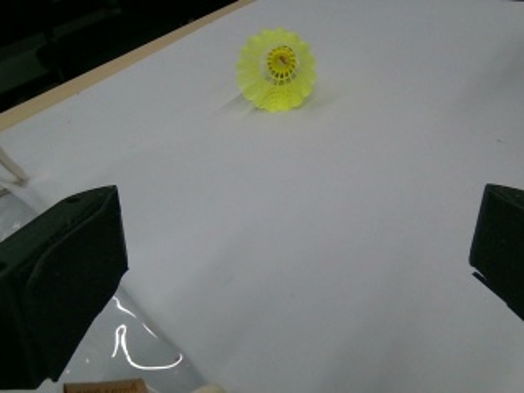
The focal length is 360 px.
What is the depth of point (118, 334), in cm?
17.2
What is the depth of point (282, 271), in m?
0.189
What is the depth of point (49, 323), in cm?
6.3
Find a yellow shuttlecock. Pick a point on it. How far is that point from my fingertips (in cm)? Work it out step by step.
Where the fingertips would meet: pixel (303, 220), depth ≈ 11.4 cm
Yellow shuttlecock: pixel (277, 76), depth ≈ 29.2 cm
Ahead = object depth - fingertip depth = 29.2 - 11.4 = 17.8 cm
Right of the fingertips ≈ -0.6 cm
Down from the fingertips ≈ -10.7 cm
Distance = √(ahead² + right² + down²) = √(17.8² + (-0.6)² + (-10.7)²) = 20.8 cm
